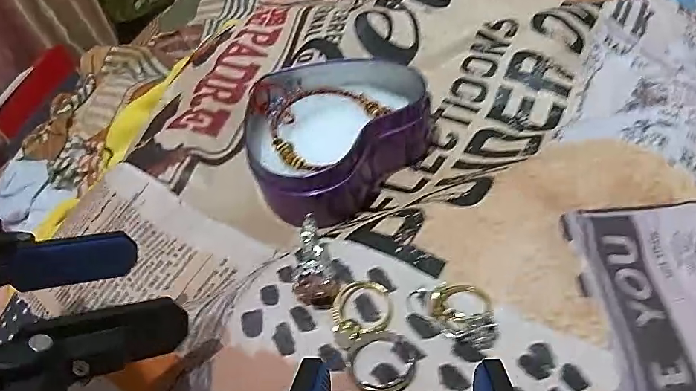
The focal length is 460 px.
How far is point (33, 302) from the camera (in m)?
0.20
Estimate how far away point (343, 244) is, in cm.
17.9
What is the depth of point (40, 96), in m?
0.86
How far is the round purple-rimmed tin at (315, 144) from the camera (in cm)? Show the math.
True size ≈ 9.5 cm
Edges: (246, 151), (430, 133)
Apparent size = √((430 - 246)² + (151 - 133)²) = 185 px
Distance = focal length × true size / apparent size = 460 × 9.5 / 185 = 23.6 cm
